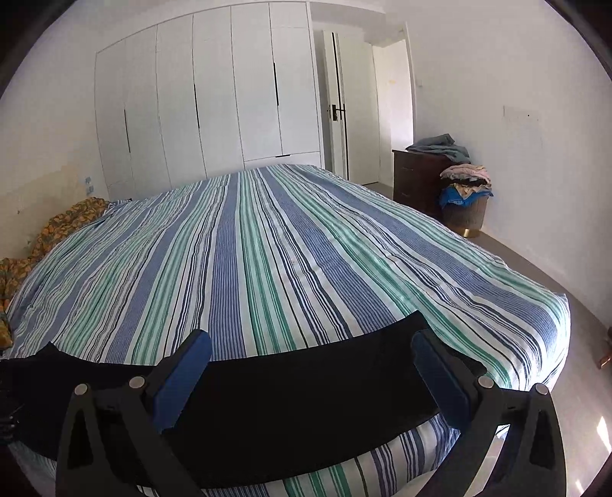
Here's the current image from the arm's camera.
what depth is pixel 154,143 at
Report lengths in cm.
Maybe 161.2 centimetres.
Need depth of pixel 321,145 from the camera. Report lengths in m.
Estimated at 2.108 metres.
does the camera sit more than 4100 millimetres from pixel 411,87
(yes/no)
no
